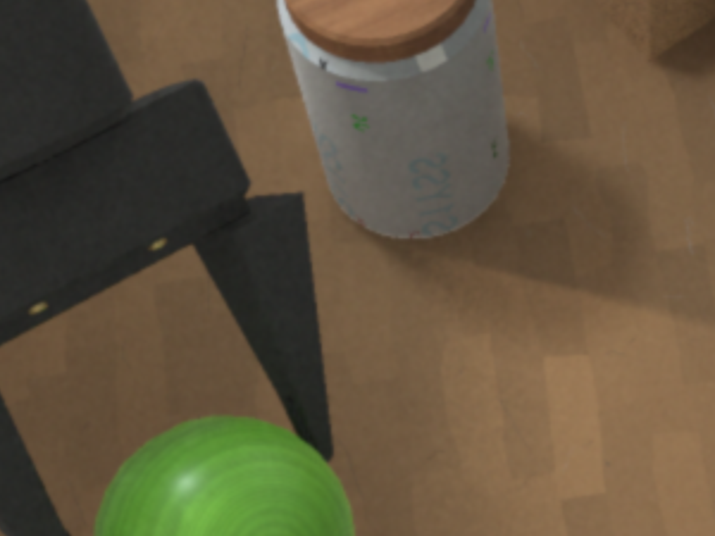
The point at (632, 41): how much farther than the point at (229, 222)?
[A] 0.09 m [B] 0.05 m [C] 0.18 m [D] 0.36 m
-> D
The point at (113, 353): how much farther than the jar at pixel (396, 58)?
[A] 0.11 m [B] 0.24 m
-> A
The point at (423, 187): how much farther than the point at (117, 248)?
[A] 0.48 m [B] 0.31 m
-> B
